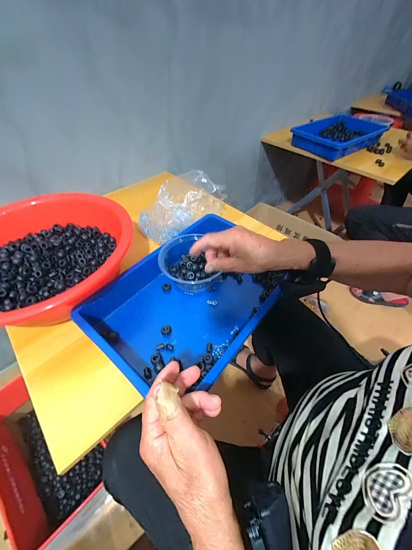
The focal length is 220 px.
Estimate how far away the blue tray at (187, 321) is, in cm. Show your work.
Edges: (133, 385), (252, 275)
True span ≈ 31.8 cm
Span in the image = √((252 - 133)² + (385 - 275)²) = 162 px
Depth = focal length · true span / span in the image = 220 · 31.8 / 162 = 43.2 cm
